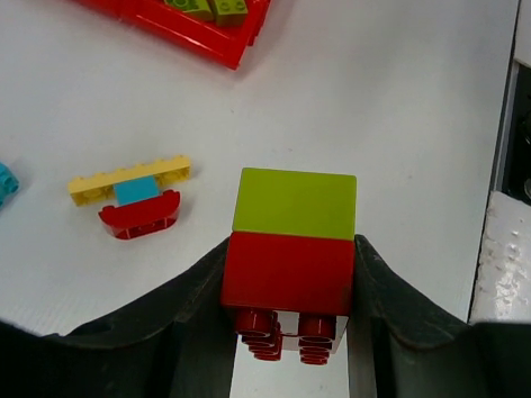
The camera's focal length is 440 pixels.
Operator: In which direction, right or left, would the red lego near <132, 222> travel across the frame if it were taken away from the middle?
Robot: left
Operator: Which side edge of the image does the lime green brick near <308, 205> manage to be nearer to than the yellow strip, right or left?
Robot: right
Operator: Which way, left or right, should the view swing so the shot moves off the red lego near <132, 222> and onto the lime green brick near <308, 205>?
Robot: right
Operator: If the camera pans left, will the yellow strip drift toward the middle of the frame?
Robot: yes
